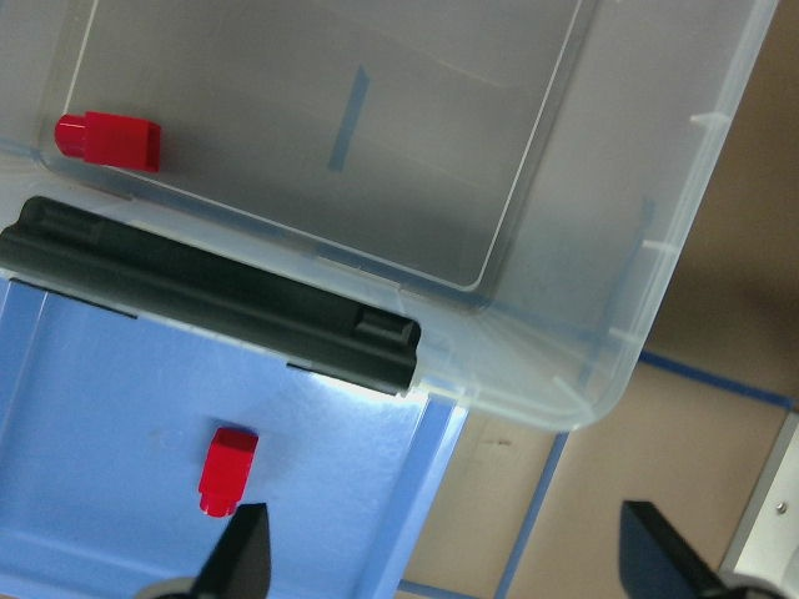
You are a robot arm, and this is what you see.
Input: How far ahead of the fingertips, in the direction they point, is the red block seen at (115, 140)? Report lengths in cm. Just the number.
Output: 21.1
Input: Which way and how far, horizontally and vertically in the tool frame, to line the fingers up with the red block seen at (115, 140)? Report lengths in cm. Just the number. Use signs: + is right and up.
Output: (-19.0, 13.6)
